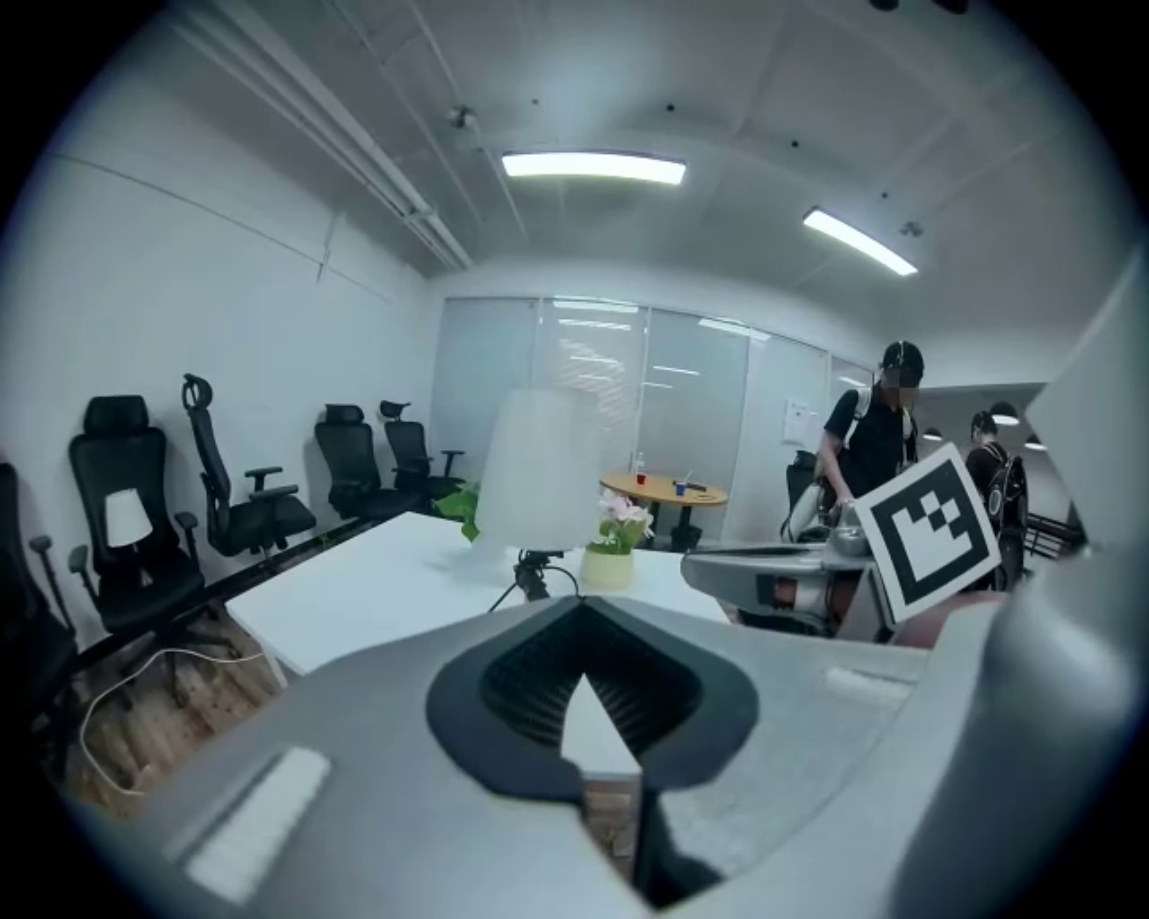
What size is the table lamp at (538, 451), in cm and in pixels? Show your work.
True size: about 16.5 cm
Opposite edges: (538, 386), (538, 550)
Size in pixels = 550 - 386 = 164 px
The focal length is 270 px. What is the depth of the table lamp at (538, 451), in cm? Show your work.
Distance = focal length * true size / size in pixels = 270 * 16.5 / 164 = 27.2 cm
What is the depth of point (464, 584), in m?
0.494
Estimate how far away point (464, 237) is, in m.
2.397
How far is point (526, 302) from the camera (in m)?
2.476
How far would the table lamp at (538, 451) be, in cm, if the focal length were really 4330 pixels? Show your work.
Distance = focal length * true size / size in pixels = 4330 * 16.5 / 164 = 435.6 cm
